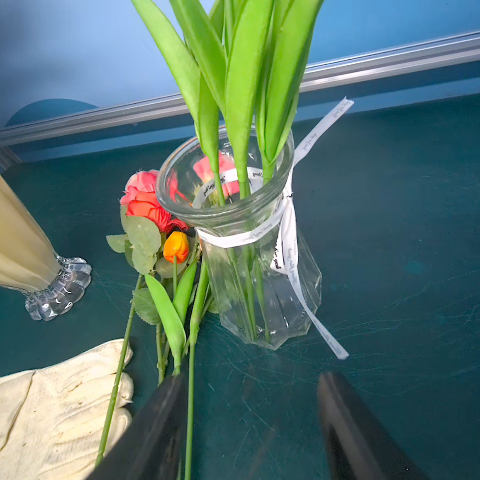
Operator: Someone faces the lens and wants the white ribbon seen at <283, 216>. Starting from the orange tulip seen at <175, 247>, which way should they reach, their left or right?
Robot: left
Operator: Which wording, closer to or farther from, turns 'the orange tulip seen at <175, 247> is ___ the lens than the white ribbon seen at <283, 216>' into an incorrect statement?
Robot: closer to
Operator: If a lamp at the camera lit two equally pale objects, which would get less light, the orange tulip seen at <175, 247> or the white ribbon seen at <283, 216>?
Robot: the orange tulip
